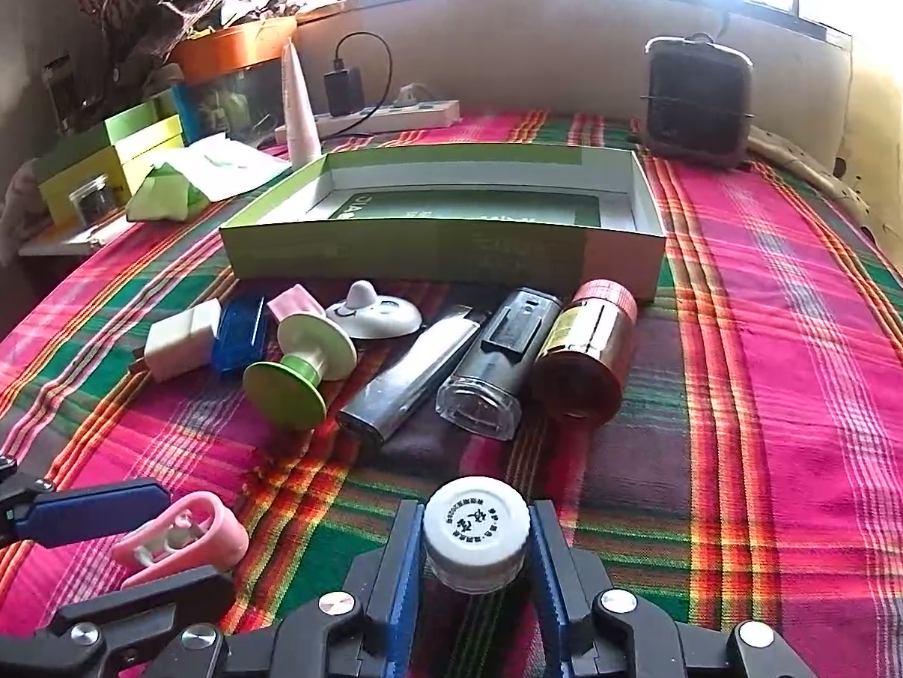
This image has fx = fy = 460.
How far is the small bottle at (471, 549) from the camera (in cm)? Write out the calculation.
True size ≈ 3.0 cm
Endpoints: (463, 593), (486, 477)
Size in pixels = √((486 - 463)² + (593 - 477)²) = 118 px
Distance from the camera = focal length × true size / size in pixels = 460 × 3.0 / 118 = 11.7 cm
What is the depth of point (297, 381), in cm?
14.3
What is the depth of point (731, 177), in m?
0.360
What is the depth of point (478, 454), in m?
0.151
